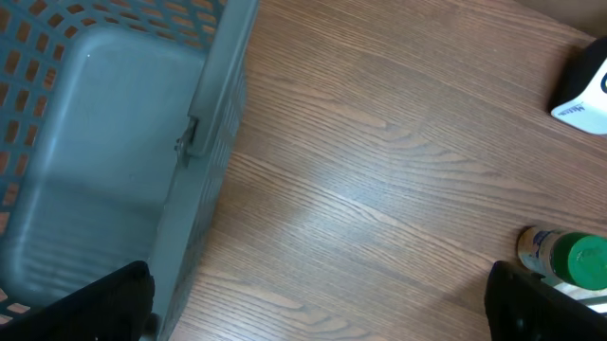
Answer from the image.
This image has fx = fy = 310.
Do we move right or left to line up with the round lid at (580, 247)? Answer: My answer: right.
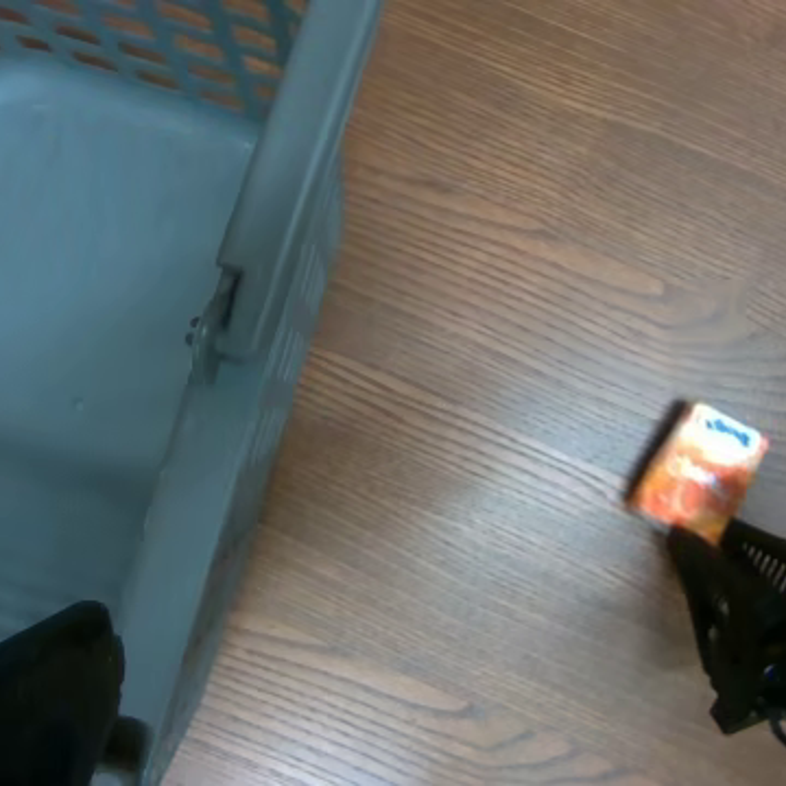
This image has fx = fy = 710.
Do we move right or left to line up with the basket at (57, 160)? Answer: My answer: left.
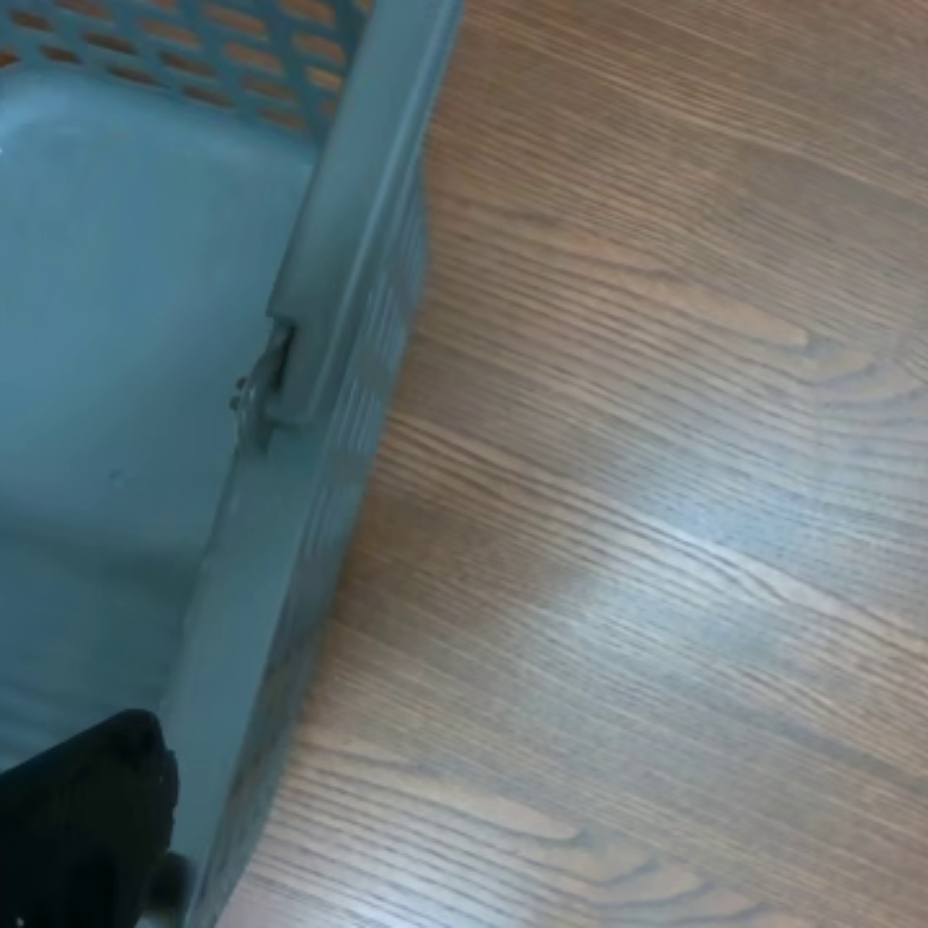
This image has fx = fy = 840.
Do we move right or left to line up with the basket at (94, 220)? Answer: My answer: left.
